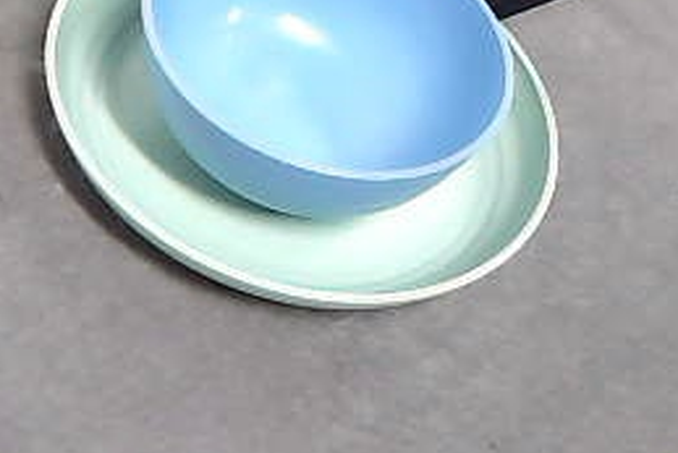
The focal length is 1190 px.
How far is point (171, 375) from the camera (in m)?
0.39
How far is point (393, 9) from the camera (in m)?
0.47
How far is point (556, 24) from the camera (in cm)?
54.5
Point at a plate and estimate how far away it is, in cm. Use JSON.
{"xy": [404, 255], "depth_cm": 43.2}
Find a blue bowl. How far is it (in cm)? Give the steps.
Location: (328, 58)
Opposite edges: (153, 61), (509, 61)
Size in the image = 509 - 153 = 356 px
Physical size ~ 13.1 cm
Depth = focal length * physical size / size in the image = 1190 * 13.1 / 356 = 43.8 cm
